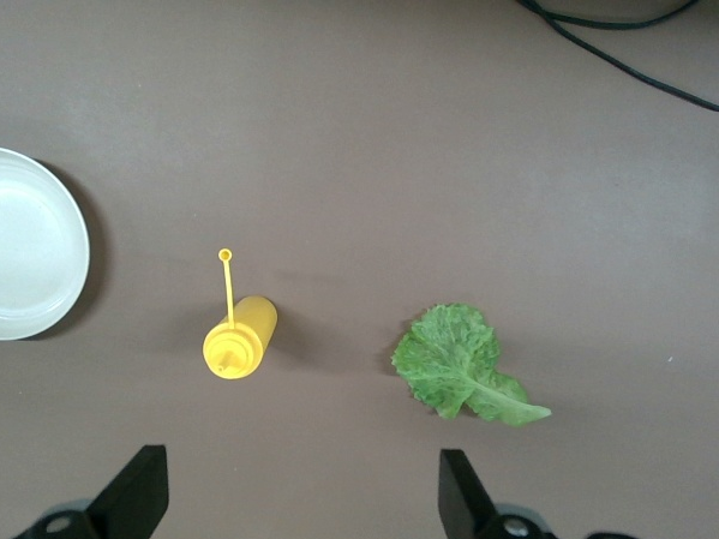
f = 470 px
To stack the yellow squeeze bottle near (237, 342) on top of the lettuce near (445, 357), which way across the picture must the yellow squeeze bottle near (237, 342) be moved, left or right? right
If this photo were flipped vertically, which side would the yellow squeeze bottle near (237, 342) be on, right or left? left
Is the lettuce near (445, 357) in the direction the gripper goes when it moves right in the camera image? yes
